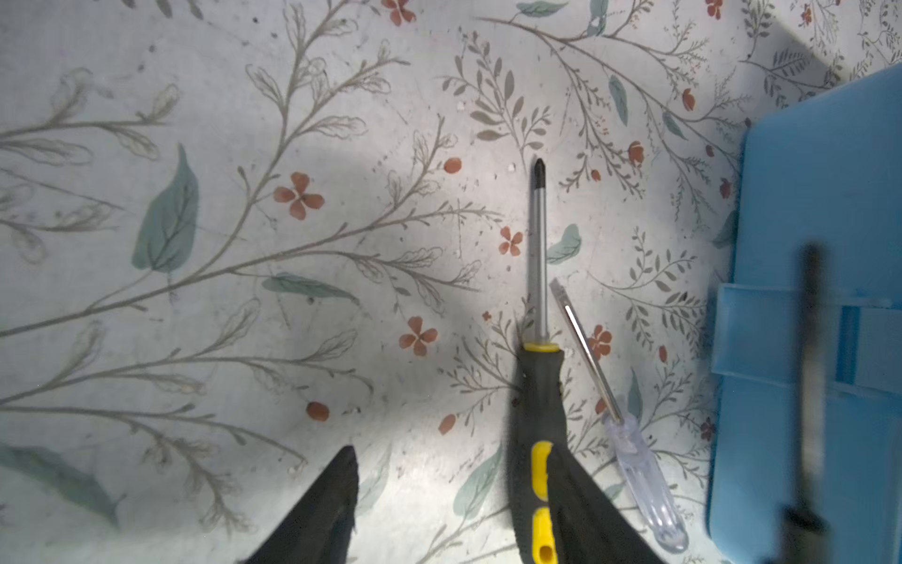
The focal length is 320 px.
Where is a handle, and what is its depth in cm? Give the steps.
Position in the image: (637, 461)
Opposite edges: (629, 488), (662, 474)
Span in pixels = sqrt((662 - 629)^2 + (488 - 474)^2) = 36 px
Physical span ≈ 1.8 cm
Distance from the camera = focal length * physical span / span in pixels = 320 * 1.8 / 36 = 16.0 cm
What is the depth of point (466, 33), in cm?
12.8
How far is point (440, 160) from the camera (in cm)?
12.5
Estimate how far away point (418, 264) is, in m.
0.12
